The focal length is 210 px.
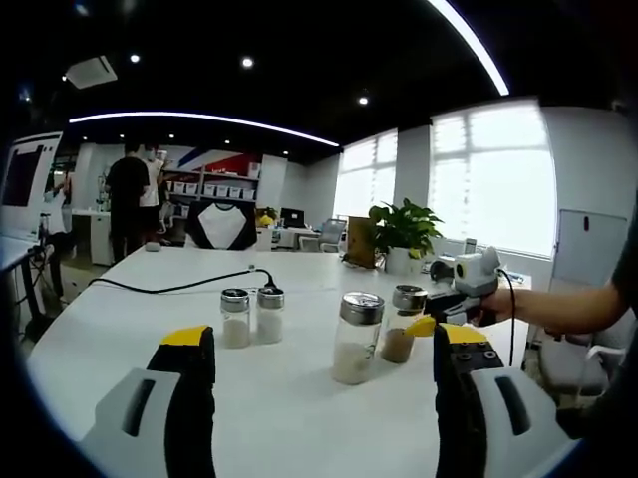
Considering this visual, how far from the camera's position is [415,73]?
1.793 meters

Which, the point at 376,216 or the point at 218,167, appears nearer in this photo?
the point at 376,216

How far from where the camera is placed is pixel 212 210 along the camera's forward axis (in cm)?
116.5

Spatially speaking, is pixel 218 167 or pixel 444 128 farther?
pixel 218 167

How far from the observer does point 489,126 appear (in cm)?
165.9

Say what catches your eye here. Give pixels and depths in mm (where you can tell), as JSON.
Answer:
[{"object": "potted plant", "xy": [404, 239], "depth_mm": 918}, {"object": "black cable", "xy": [168, 290]}]

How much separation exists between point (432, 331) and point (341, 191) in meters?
4.125

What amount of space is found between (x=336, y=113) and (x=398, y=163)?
1384mm

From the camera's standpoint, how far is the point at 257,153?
483.7 cm

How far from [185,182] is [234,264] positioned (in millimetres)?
4457

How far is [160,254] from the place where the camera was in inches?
27.00

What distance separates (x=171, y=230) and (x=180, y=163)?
5.646 feet

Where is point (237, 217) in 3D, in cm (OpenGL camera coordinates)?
(-56.2, 12.4, -124.7)

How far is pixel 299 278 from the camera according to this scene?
722 mm

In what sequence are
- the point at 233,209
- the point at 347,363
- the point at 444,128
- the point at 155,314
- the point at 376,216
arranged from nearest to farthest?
the point at 347,363, the point at 155,314, the point at 376,216, the point at 233,209, the point at 444,128

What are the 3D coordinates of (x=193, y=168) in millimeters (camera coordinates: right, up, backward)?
(-3188, 1648, -4129)

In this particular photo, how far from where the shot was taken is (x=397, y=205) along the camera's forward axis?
2917 millimetres

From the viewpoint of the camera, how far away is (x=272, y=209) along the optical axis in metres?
3.238
